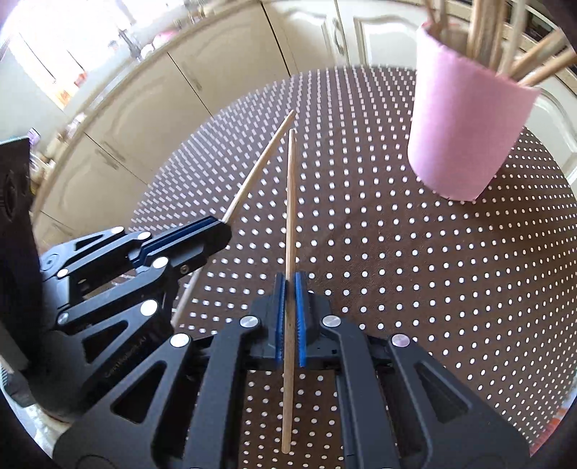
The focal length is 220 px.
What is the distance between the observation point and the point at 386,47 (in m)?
0.37

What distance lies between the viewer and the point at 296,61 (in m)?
0.71

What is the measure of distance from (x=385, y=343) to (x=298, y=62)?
0.92 meters

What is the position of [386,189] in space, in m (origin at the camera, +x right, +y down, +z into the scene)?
(0.071, -0.024, 0.151)

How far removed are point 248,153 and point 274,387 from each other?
19.8cm

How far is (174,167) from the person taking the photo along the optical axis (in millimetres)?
234

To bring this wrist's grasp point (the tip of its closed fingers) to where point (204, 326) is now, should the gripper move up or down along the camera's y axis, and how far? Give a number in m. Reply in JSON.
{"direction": "down", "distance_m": 0.042}

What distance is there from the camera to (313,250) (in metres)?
0.15

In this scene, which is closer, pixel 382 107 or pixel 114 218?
pixel 382 107

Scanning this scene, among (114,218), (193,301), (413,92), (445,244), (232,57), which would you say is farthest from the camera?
(114,218)

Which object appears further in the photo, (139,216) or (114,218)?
(114,218)

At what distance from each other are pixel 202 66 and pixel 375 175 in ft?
2.46

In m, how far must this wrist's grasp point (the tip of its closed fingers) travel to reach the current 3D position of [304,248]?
0.03

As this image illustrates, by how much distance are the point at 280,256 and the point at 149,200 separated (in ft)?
0.59

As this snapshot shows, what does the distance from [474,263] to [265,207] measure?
16.2 centimetres

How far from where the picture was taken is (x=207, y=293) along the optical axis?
156mm

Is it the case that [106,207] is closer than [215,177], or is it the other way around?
[215,177]

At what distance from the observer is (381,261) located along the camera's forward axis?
0.13 meters

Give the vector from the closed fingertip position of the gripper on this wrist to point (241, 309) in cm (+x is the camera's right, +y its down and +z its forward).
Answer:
(-3.5, 2.4, 1.4)

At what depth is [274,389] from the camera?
0.11 metres

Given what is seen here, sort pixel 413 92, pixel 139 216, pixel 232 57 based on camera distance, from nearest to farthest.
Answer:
1. pixel 413 92
2. pixel 139 216
3. pixel 232 57

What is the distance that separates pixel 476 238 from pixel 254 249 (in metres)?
0.17

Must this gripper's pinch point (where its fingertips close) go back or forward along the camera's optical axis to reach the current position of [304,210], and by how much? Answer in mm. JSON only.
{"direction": "forward", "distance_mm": 33}

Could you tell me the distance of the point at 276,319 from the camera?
0.246 ft

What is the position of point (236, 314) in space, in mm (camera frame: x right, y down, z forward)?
(-37, 65, 143)

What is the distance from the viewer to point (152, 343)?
0.07m

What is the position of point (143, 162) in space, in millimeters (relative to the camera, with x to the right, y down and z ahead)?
(-552, -228, 688)
